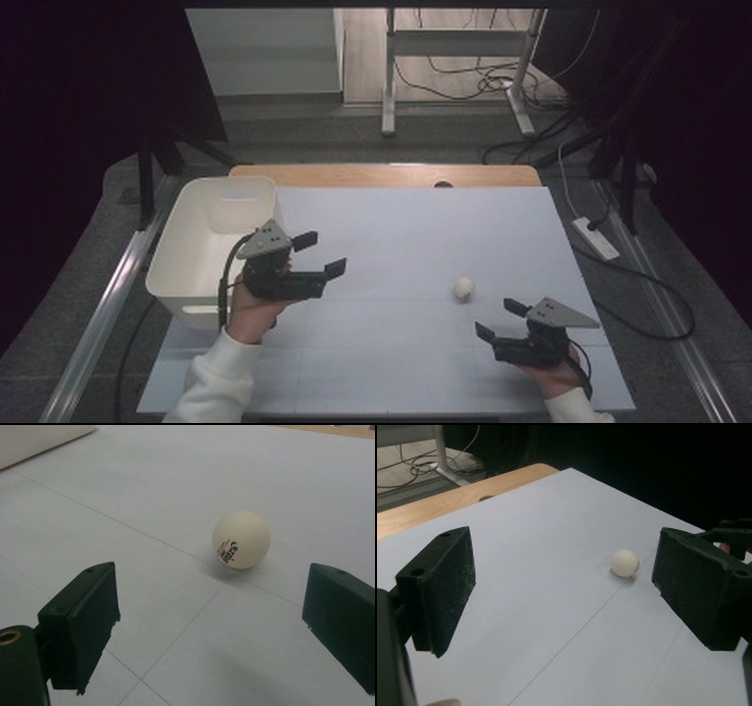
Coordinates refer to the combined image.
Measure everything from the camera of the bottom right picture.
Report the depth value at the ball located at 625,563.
about 14.1 inches
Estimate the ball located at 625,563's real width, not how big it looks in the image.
about 1.5 inches
